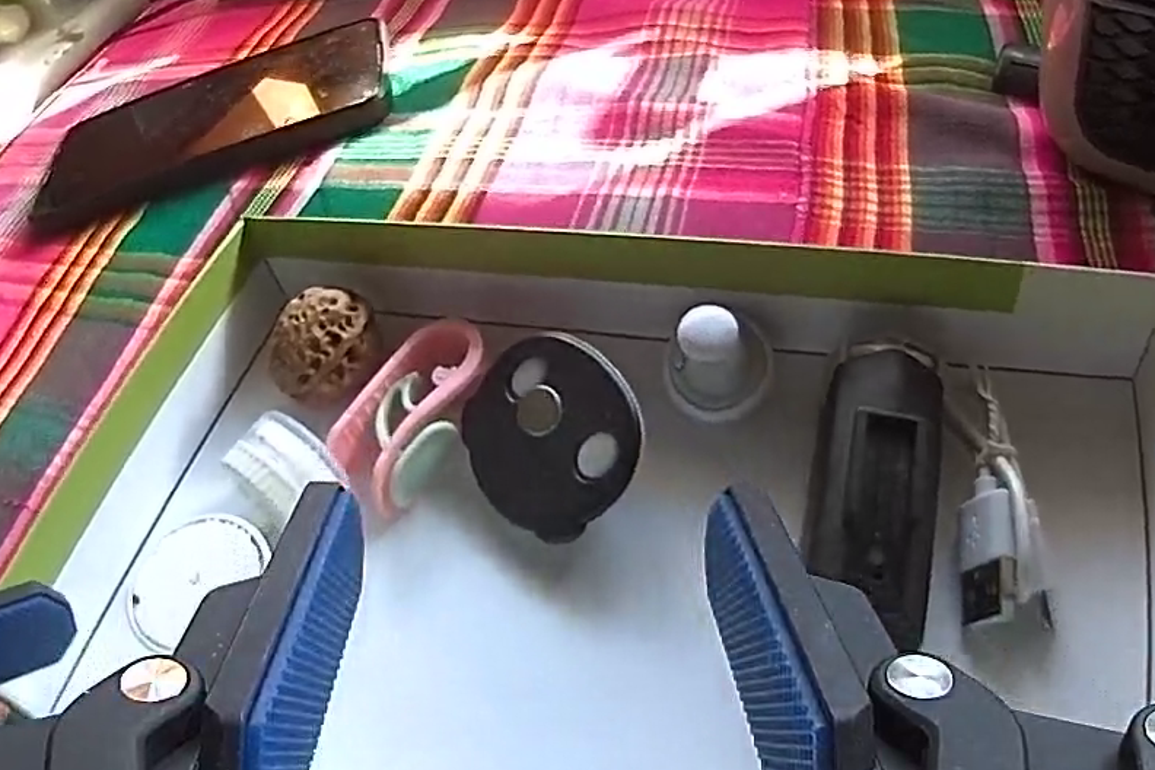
Operator: Exceeds 4 cm in width: the walnut @ column 325, row 331? Return JSON.
Robot: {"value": false}
Operator: Which is nearer to the camera, would you say: the walnut @ column 325, row 331 or the box @ column 535, row 766? Return JSON.
Robot: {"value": "box"}
Operator: Distance of the pink clip @ column 446, row 350 from the lens? Report lengths in cm. A rough figure will do. Return JSON.
Robot: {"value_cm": 22}
